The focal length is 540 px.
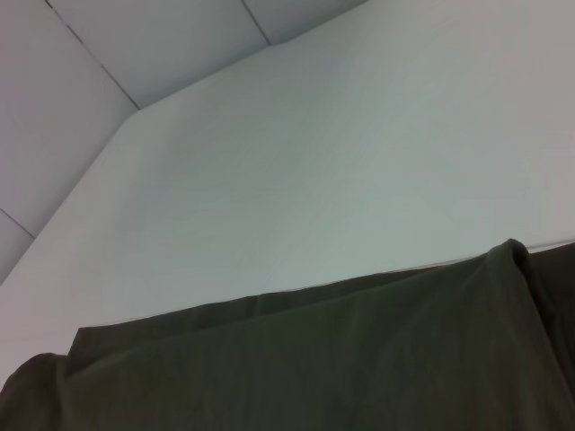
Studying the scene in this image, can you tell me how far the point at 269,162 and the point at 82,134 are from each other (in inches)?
23.59

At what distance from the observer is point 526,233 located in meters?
0.37

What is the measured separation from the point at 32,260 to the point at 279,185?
51.1cm

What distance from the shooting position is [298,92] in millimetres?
765

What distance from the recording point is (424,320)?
359 millimetres

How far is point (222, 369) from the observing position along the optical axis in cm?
43.7

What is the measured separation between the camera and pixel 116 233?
0.77m

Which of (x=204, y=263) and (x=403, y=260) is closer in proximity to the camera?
(x=403, y=260)

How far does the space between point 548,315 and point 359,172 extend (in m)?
0.26

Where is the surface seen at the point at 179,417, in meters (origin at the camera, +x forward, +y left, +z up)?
(0.425, 0.088, -0.156)

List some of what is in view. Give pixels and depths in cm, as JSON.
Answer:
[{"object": "pale wall", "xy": [136, 54], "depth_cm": 109.9}]

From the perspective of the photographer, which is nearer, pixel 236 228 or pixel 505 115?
pixel 505 115

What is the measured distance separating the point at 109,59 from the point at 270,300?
85.5cm

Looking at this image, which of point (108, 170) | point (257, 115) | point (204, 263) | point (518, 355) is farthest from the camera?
point (108, 170)

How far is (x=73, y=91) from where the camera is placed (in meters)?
1.10

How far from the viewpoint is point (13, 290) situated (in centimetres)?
84.7

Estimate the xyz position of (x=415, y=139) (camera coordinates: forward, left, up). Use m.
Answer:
(0.520, -0.117, 0.074)

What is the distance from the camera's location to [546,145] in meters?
0.42
